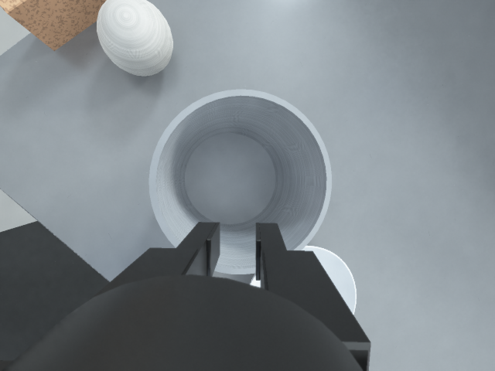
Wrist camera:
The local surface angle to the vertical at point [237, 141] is 90 degrees.
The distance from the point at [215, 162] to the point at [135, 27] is 145 mm.
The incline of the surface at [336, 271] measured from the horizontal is 62 degrees.
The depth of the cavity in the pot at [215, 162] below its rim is 102 mm.
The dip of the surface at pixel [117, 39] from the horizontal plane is 36 degrees.
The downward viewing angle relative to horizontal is 79 degrees.
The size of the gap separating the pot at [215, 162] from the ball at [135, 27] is 69 mm.
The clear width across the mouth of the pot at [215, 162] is 136 mm.
